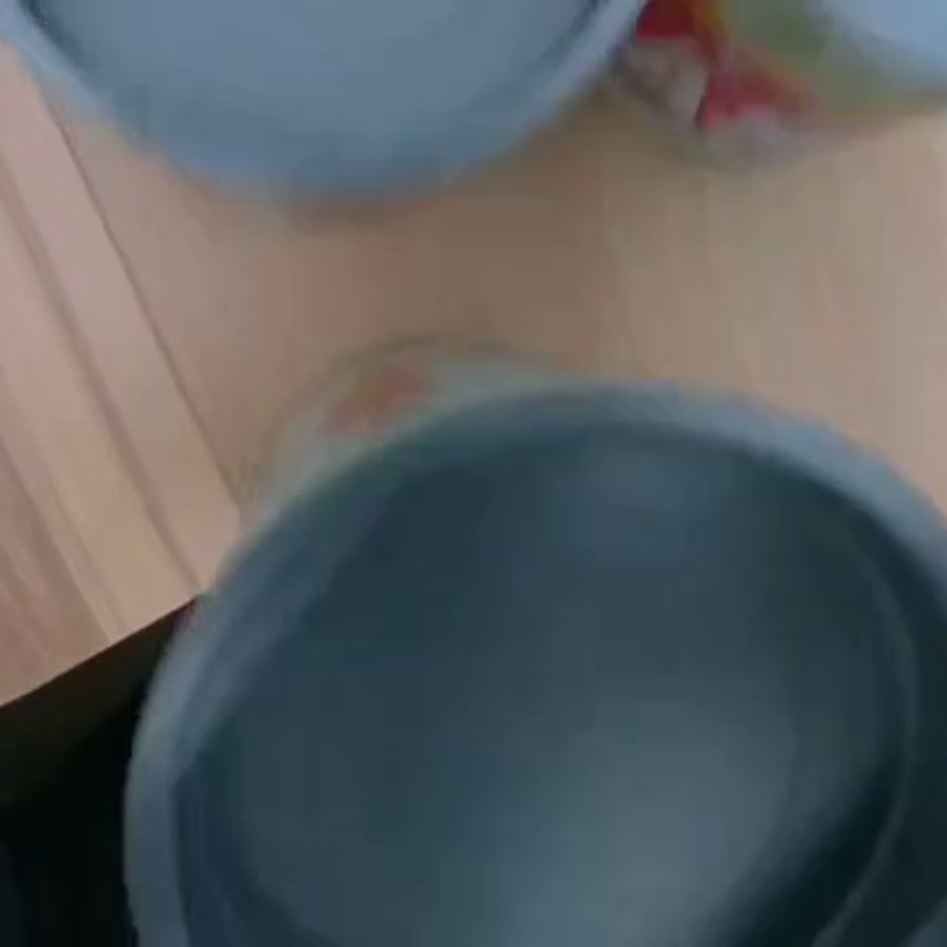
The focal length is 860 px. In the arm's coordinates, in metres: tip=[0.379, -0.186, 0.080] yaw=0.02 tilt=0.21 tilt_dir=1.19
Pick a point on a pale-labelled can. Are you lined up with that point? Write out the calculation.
Pale-labelled can: pixel (587, 687)
Going straight down, the gripper lands at: (501, 622)
Gap right in the image ≈ 0.001 m
Gap up in the image ≈ 0.006 m, after correcting for the viewing angle (in raw pixels, the point is below the landing spot)
Image right, in the arm's axes = (cos(yaw), sin(yaw)) = (cos(0.02), sin(0.02)) = (1.000, 0.020)
Image up, in the arm's axes = (-sin(yaw), cos(yaw)) = (-0.020, 1.000)
Move = gap right × image right + gap up × image up = 0.001 × (1.000, 0.020) + 0.006 × (-0.020, 1.000) = (0.001, 0.006) m
Target = tip + move = (0.379, -0.186) + (0.001, 0.006) = (0.380, -0.180) m
Distance to move = √(0.001² + 0.006²) = 0.006 m
Lined up (within 0.02 m)? 0.006 < 0.02, so yes
